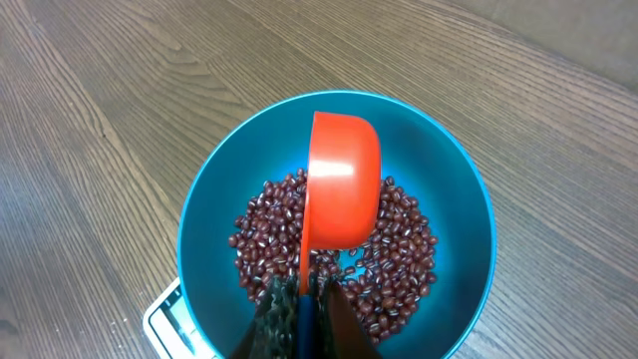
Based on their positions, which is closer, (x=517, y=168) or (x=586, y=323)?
(x=586, y=323)

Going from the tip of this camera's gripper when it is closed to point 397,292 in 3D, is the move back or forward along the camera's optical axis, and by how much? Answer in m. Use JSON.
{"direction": "forward", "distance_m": 0.098}

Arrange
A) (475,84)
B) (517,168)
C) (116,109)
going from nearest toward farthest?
1. (517,168)
2. (475,84)
3. (116,109)

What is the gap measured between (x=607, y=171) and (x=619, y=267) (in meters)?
0.078

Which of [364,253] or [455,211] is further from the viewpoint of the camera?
[364,253]

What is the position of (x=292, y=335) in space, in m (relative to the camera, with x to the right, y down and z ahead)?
(-0.005, 0.030, 0.062)

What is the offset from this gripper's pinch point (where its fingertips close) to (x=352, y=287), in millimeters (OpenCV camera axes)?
(23, 34, 109)

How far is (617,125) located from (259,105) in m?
0.325

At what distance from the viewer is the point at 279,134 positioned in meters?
0.223

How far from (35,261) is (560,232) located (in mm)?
457

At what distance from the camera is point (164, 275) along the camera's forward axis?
10.93 inches

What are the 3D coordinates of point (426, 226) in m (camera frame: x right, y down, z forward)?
(0.072, 0.032, 0.211)

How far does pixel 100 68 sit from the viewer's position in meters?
0.405

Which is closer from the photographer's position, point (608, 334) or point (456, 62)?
point (608, 334)

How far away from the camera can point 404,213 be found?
21.7 cm

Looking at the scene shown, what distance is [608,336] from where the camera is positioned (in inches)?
8.41

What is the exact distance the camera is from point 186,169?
320 mm

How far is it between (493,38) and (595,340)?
278mm

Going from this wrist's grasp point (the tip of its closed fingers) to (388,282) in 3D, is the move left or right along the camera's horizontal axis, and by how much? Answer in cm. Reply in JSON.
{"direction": "right", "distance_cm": 4.4}

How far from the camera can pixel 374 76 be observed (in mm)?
334

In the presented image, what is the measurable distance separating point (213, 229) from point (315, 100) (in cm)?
10.4

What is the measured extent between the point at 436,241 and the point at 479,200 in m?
0.051

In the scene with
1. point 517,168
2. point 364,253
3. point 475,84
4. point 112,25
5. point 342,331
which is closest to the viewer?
point 342,331

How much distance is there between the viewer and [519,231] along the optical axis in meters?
0.249

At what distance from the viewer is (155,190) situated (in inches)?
12.41

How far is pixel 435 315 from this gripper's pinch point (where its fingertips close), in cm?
11.5

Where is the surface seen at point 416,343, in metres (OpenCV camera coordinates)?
(0.053, 0.088, 0.171)
